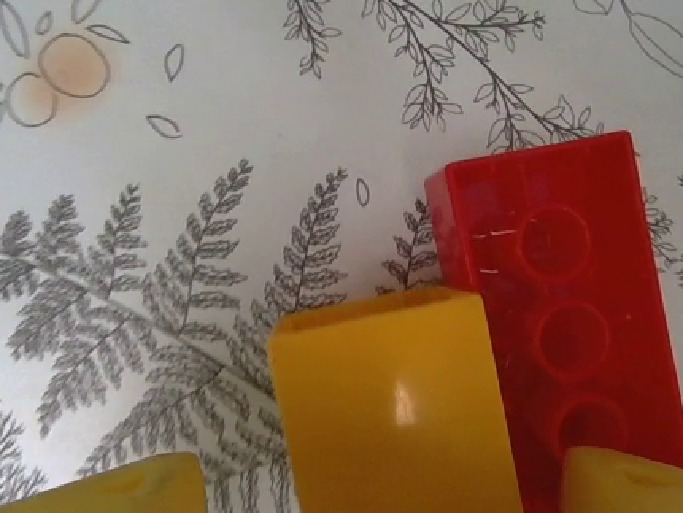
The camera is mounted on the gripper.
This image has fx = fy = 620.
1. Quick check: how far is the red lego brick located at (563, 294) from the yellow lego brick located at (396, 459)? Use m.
I'd say 0.038 m.
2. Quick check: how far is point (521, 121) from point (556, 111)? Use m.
I'd say 0.008 m.
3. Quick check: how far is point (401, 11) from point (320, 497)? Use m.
I'd say 0.089 m.
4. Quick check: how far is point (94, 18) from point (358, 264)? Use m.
I'd say 0.067 m.
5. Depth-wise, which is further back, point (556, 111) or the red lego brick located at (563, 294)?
It's point (556, 111).
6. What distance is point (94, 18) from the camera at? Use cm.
It's about 11.6 cm away.
